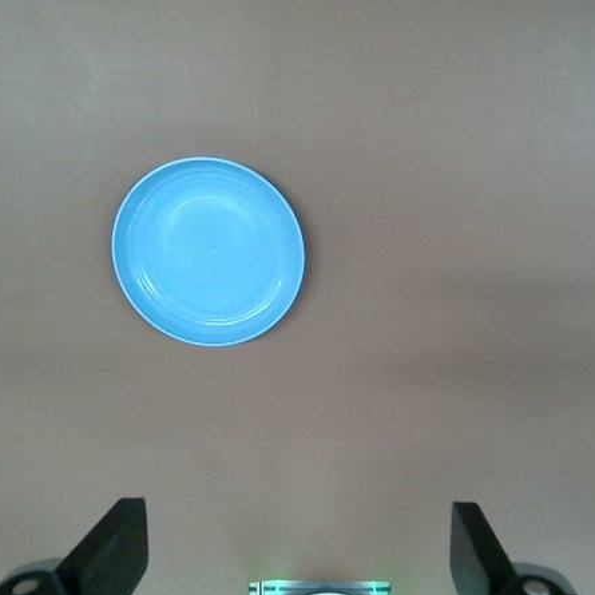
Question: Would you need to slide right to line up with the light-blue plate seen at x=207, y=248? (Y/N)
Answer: N

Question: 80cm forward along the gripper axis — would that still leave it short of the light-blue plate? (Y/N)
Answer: N

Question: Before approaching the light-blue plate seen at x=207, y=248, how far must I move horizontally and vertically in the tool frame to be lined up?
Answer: 12.4cm left; 9.4cm up

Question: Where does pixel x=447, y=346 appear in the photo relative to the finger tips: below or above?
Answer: above

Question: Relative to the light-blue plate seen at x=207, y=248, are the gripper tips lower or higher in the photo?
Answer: lower

